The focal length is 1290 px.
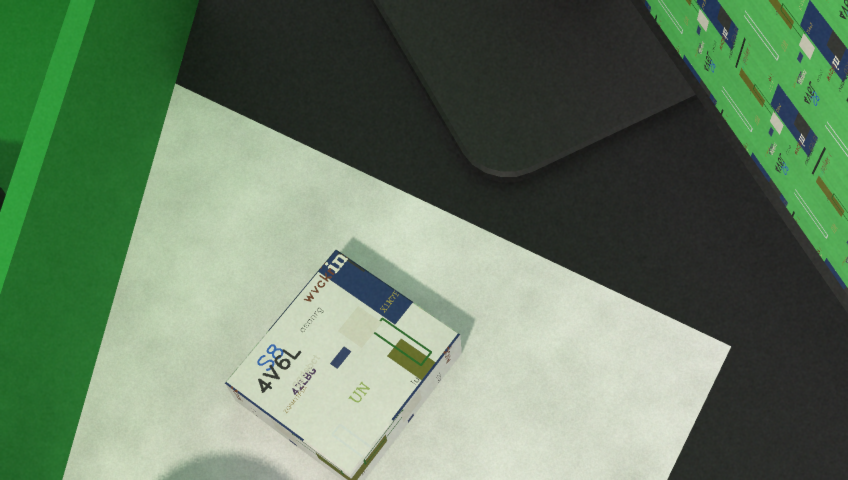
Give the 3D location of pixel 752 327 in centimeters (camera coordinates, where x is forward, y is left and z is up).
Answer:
(61.2, -15.6, -4.2)

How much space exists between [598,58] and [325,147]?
14.9 centimetres

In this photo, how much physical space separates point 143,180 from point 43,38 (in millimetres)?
110

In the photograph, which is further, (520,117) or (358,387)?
(520,117)

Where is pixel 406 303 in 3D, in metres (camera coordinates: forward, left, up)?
(0.596, 0.008, -0.029)

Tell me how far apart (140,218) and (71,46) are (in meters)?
0.123

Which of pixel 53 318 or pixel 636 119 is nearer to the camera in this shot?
pixel 53 318

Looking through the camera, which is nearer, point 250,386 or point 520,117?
point 250,386

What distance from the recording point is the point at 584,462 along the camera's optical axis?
58.9 centimetres

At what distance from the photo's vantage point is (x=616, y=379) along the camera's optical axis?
0.605m

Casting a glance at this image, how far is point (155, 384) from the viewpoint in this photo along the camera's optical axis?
2.020 feet

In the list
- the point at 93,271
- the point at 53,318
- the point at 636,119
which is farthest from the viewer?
the point at 636,119

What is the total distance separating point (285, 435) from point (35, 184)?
0.162 m

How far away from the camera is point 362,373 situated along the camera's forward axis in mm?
583

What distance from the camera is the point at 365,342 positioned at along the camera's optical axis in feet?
1.931

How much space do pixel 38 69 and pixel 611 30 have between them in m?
0.306

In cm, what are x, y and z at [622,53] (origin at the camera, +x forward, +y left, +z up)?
(66.7, -10.3, 9.7)

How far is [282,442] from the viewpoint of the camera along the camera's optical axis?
60.0 cm

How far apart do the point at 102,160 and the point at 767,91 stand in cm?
30.0

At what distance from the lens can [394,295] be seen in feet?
1.960

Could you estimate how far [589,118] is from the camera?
65.2cm

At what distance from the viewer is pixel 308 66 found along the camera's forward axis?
68.6cm

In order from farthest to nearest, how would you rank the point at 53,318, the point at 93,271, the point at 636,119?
the point at 636,119
the point at 93,271
the point at 53,318
